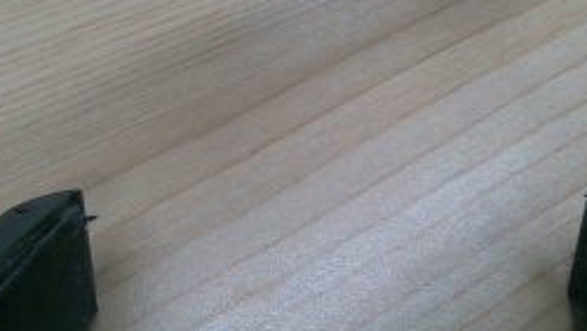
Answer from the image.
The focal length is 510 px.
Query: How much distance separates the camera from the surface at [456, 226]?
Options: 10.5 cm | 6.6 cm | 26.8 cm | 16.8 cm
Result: 10.5 cm
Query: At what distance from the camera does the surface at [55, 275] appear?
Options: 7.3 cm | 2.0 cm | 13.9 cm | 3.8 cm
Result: 7.3 cm
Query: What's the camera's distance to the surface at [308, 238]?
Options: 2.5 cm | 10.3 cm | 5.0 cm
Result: 10.3 cm
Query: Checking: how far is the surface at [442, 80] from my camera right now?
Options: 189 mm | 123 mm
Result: 123 mm
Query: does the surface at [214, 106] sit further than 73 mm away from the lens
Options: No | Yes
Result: Yes
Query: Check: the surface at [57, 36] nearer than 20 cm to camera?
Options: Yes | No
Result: Yes
